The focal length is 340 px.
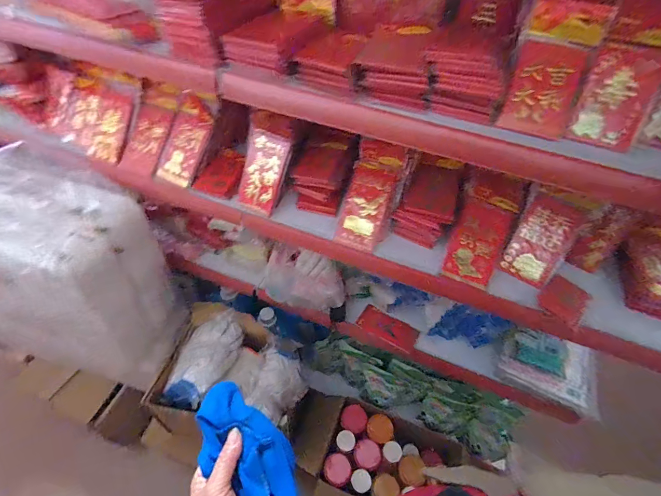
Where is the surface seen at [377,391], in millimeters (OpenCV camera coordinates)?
(155, 473, 1130)

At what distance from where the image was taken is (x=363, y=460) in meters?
1.006

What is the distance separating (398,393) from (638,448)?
0.580 metres

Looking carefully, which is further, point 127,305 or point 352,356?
point 352,356

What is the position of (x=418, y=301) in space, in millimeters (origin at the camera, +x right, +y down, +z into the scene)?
(227, 136, 878)

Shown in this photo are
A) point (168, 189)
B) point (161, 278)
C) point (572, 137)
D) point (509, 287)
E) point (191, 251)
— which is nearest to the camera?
point (572, 137)

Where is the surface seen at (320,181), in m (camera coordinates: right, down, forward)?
(-0.022, -0.143, 0.743)

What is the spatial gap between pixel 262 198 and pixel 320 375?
71.9 centimetres

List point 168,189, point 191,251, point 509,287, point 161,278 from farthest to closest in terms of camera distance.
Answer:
1. point 191,251
2. point 161,278
3. point 168,189
4. point 509,287

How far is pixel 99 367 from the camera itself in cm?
111.9

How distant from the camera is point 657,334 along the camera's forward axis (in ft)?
2.219

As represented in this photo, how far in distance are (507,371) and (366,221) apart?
0.518 meters

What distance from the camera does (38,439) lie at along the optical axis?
1078 mm

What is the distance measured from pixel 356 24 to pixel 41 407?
1436mm

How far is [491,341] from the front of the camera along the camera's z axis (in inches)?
32.63

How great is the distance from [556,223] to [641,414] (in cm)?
46.8

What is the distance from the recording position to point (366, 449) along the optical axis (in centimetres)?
102.1

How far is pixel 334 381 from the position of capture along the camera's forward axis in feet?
3.878

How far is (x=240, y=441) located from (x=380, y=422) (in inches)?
31.14

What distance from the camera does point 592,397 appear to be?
81.2 cm

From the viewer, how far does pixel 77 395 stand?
1.111m

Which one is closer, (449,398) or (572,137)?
(572,137)

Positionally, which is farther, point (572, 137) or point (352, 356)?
point (352, 356)
